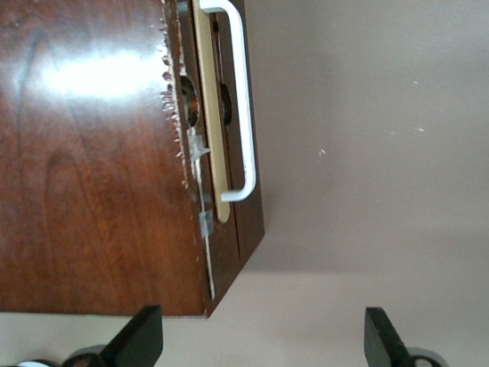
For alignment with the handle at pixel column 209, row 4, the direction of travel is left.
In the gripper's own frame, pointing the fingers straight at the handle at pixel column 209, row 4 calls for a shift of 50 millimeters to the left and 204 millimeters up.
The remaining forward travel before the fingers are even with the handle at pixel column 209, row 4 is 127 millimeters.
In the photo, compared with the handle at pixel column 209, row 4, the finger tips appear lower.
